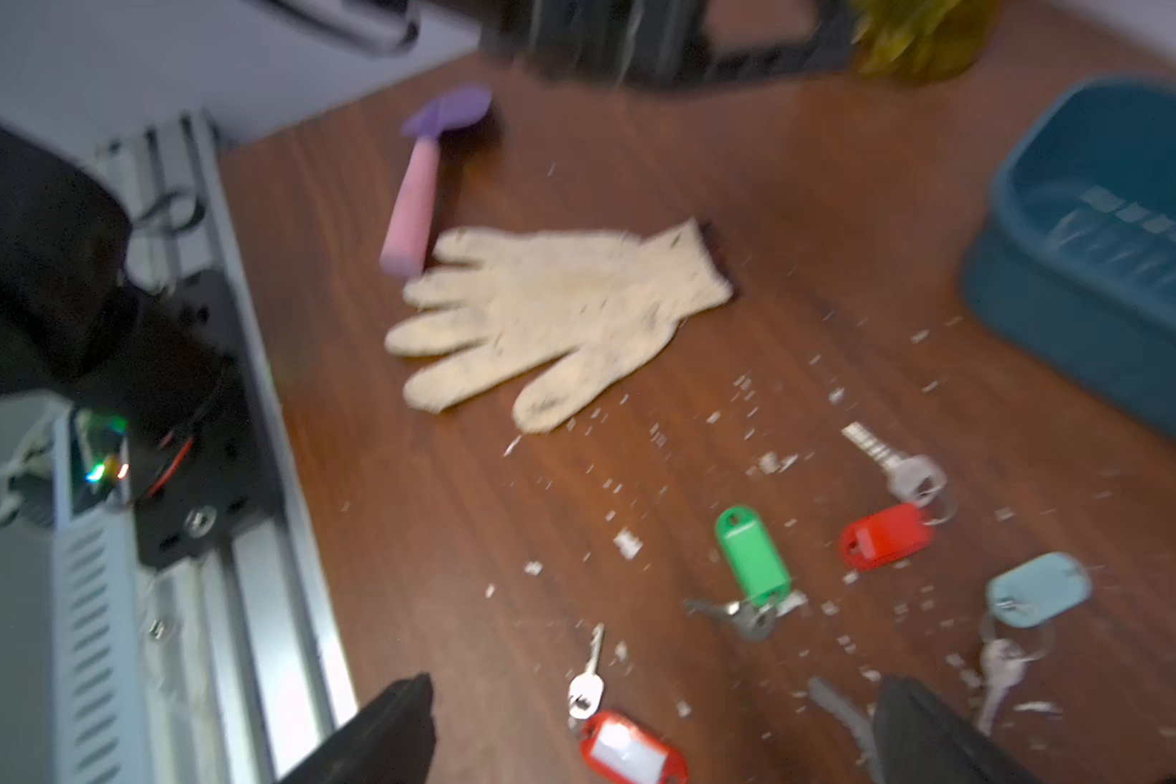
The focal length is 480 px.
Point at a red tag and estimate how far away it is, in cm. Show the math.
Location: (884, 535)
Endpoints: (843, 553), (927, 521)
Size in the image = √((927 − 843)² + (553 − 521)²) = 90 px
Actual size ≈ 4.4 cm
Depth = focal length × actual size ÷ size in the image = 480 × 4.4 ÷ 90 = 23.5 cm
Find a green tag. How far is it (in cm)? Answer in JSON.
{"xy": [750, 556], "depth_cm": 24.3}
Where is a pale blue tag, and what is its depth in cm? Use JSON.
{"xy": [1039, 591], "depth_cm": 22.8}
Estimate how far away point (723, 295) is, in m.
0.315
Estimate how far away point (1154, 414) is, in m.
0.256
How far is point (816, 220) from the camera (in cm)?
35.2
